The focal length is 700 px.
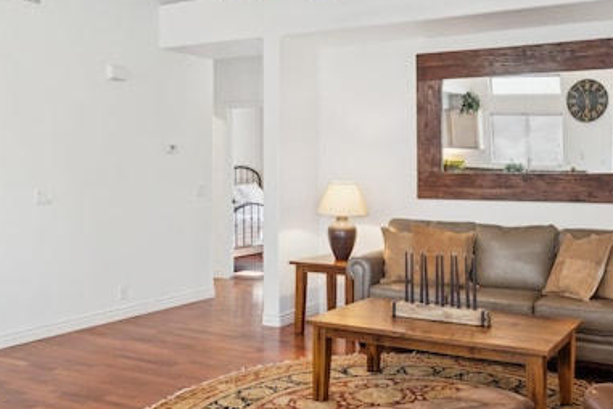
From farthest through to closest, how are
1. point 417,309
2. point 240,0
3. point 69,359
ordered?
point 240,0, point 69,359, point 417,309

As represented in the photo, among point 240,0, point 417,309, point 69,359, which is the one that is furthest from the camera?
point 240,0

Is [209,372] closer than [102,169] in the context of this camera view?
Yes

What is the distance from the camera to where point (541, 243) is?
5.03 m

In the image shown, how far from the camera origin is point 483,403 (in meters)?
2.70

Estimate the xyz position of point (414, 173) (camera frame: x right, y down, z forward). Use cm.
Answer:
(94, -27, 604)

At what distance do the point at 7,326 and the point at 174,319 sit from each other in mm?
1373

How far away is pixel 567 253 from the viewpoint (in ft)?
15.6

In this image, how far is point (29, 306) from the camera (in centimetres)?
580

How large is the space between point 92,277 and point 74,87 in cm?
164

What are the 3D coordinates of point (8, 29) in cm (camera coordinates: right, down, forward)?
(-228, -135, 556)

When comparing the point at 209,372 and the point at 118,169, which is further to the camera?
the point at 118,169

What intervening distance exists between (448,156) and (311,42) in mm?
1566

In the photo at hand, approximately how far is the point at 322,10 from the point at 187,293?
323 centimetres

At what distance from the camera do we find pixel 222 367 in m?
4.85

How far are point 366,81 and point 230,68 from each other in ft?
8.85

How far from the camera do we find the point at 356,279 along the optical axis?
17.5 feet

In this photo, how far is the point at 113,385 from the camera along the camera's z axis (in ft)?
14.9

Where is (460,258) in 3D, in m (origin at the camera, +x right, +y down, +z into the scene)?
(1.13, 0.39, 5.07)

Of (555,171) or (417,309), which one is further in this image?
(555,171)

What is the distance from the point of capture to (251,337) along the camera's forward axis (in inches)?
224

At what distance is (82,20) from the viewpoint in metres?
6.12

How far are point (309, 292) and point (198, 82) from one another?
2522 millimetres
